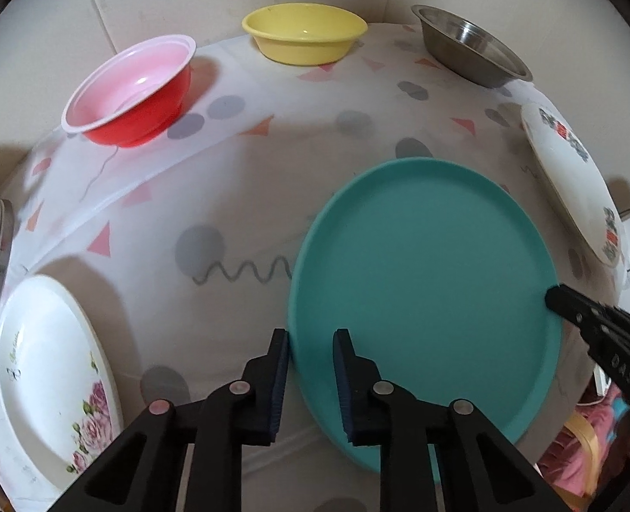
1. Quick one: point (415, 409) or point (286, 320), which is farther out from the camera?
point (286, 320)
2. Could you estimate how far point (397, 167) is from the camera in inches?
approximately 5.9 inches
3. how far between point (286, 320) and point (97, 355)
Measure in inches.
approximately 4.0 inches
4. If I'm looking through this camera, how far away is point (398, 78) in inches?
approximately 8.0 inches
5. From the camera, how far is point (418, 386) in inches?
approximately 4.7 inches
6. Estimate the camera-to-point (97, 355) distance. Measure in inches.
approximately 3.6 inches
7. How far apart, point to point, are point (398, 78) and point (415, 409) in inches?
approximately 10.3 inches
